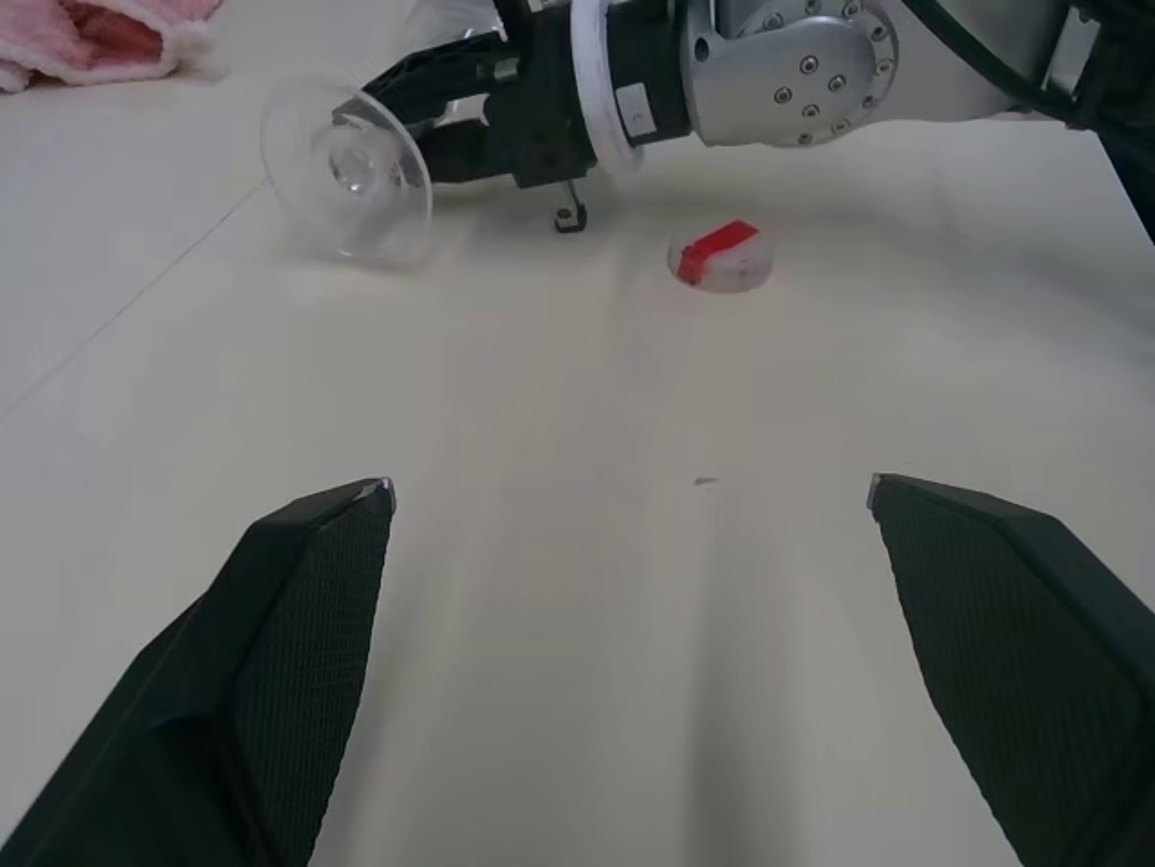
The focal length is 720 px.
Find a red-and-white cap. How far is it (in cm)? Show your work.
Location: (720, 255)
Edge pixels: (676, 279), (771, 243)
Apparent size = √((771 - 676)² + (279 - 243)²) = 102 px
Actual size ≈ 3.9 cm
Depth = focal length × actual size / apparent size = 720 × 3.9 / 102 = 27.5 cm
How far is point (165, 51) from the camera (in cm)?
40.3
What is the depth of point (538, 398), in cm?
23.6
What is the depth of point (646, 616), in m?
0.184
